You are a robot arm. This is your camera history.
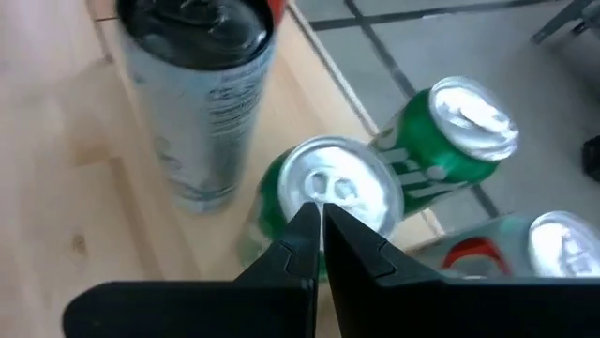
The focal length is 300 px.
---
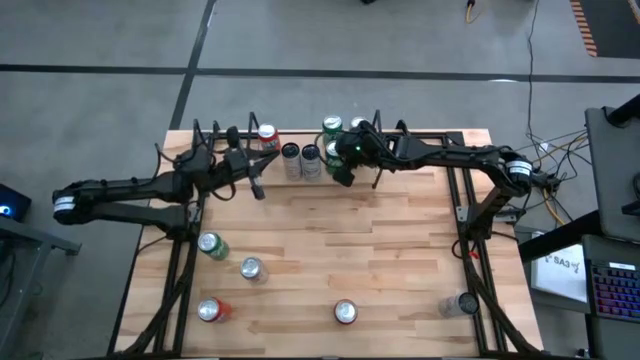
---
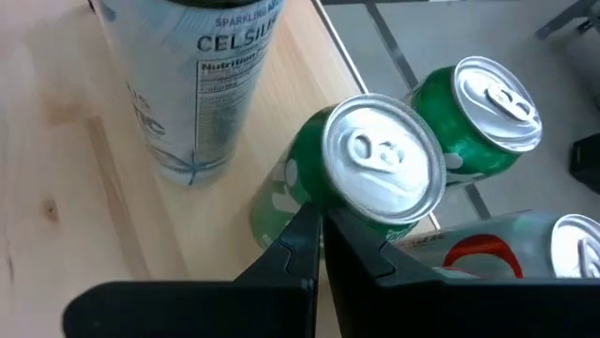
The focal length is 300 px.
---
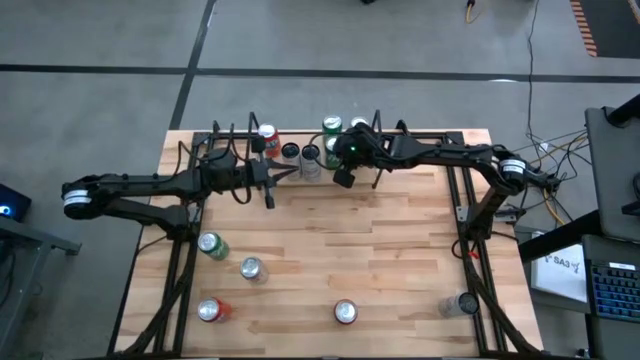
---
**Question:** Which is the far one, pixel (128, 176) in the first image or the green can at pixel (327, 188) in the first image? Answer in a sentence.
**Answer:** Of pixel (128, 176) in the first image and the green can at pixel (327, 188) in the first image, the camera is farther from pixel (128, 176) in the first image.

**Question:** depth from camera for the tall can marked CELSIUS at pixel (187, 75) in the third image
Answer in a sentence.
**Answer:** Seen from the camera, the tall can marked CELSIUS at pixel (187, 75) in the third image lies at a depth of 9.5 centimetres.

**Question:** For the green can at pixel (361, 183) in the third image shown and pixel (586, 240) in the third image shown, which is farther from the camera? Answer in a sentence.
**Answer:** Between pixel (586, 240) in the third image shown and the green can at pixel (361, 183) in the third image shown, the one that lies farther from the camera is pixel (586, 240) in the third image shown.

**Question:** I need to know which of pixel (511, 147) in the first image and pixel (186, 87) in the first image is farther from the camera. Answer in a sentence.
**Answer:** Of the pair pixel (511, 147) in the first image and pixel (186, 87) in the first image, the one farther out is pixel (511, 147) in the first image.

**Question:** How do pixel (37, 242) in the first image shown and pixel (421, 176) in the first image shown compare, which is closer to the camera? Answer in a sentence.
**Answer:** Between pixel (37, 242) in the first image shown and pixel (421, 176) in the first image shown, the one that comes first in depth is pixel (421, 176) in the first image shown.

